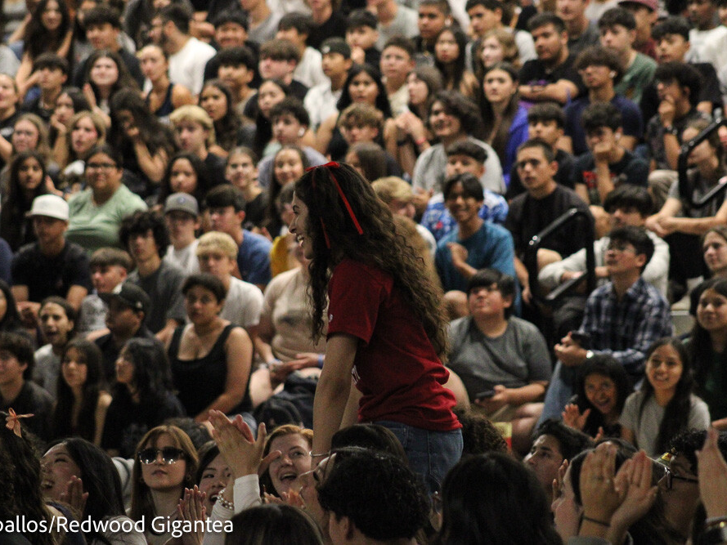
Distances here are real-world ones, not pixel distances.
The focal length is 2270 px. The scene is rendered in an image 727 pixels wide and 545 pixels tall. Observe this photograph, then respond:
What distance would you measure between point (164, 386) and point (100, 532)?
4682 mm

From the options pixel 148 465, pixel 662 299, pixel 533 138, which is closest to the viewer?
pixel 148 465

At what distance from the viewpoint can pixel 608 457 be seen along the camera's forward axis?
5813mm

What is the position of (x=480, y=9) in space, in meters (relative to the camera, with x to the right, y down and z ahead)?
(1.04, -2.35, 20.23)

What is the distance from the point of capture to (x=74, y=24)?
2237cm

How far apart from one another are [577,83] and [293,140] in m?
2.42

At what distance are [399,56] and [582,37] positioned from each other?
199 cm

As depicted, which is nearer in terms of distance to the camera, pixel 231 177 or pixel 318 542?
pixel 318 542

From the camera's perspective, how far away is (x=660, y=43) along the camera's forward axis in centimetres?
1844

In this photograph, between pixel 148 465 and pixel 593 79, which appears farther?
pixel 593 79

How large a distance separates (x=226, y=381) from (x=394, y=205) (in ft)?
6.59

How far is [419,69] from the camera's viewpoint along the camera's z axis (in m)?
17.8

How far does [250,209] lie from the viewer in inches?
661

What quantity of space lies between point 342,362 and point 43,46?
16.1m

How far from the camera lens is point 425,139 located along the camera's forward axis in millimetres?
17219

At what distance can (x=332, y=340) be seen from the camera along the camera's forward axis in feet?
22.3

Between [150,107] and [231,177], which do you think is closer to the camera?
[231,177]

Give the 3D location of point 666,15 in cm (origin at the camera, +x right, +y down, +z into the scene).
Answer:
(302, -257, 2267)

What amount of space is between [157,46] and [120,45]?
4.96 ft

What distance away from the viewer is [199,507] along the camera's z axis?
7.12 m

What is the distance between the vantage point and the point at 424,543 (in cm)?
635

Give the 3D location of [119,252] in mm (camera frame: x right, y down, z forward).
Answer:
(-1625, -136, 15123)

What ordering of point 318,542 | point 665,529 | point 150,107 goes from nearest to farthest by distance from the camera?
point 318,542
point 665,529
point 150,107
